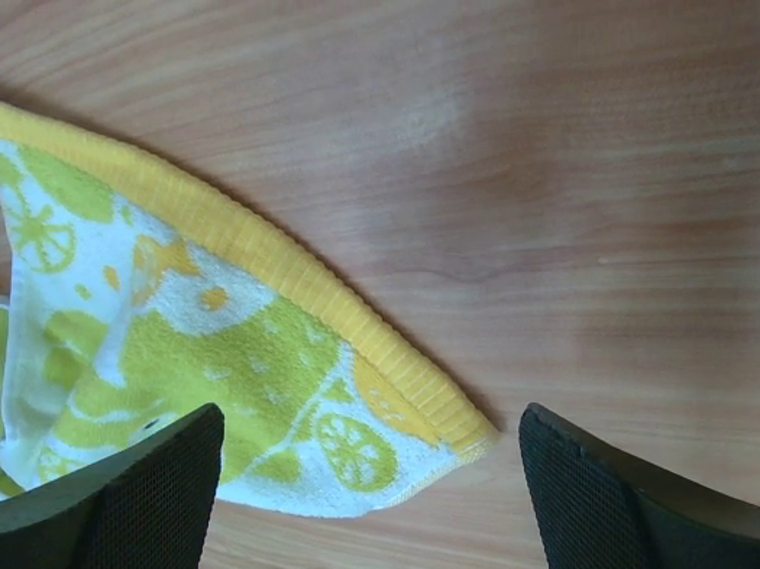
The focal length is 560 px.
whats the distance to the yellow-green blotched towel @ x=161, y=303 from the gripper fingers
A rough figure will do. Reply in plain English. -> Distance is 9 centimeters.
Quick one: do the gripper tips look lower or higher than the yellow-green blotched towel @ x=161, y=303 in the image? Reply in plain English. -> In the image, the gripper tips appear lower than the yellow-green blotched towel @ x=161, y=303.
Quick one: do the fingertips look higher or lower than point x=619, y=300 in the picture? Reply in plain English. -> The fingertips are lower in the picture.
